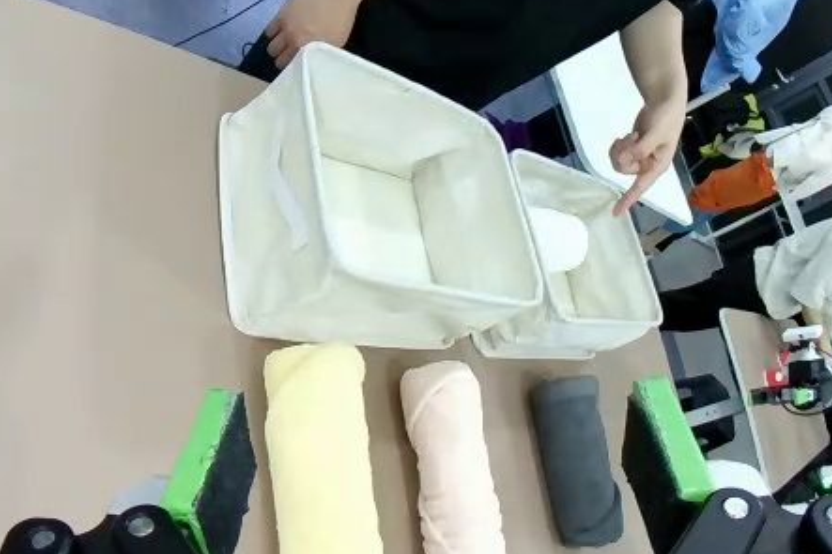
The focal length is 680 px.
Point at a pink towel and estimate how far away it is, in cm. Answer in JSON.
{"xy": [440, 393], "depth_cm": 60.2}
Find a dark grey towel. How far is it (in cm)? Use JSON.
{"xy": [583, 491], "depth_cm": 70.9}
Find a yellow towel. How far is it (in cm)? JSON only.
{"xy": [327, 524], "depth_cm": 45.0}
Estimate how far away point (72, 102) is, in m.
0.51
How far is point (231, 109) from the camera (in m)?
0.64
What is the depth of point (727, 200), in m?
3.15
